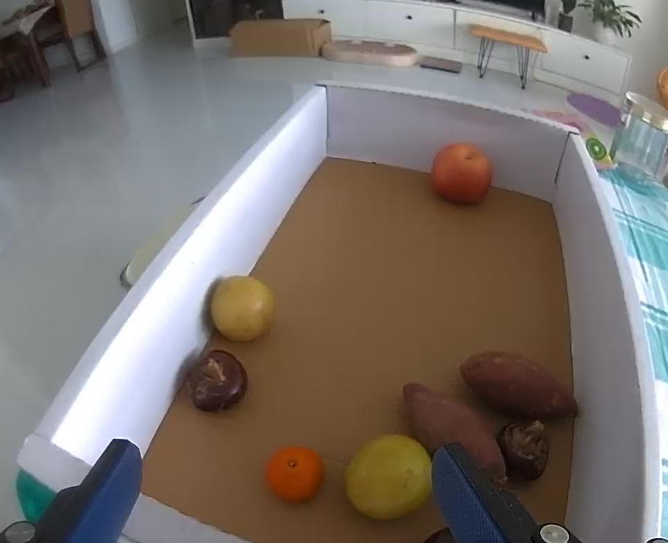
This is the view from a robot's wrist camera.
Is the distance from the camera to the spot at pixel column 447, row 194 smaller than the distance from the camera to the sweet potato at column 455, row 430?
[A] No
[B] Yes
A
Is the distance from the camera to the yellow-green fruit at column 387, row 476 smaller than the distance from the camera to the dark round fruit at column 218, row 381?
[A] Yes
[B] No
A
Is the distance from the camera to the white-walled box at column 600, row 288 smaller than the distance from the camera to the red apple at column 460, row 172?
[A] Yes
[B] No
A
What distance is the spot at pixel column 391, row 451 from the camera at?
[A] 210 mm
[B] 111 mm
A
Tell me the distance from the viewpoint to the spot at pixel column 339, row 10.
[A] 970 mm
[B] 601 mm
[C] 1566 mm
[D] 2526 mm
D
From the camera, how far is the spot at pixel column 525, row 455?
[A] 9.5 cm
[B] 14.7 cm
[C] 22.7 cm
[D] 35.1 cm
C
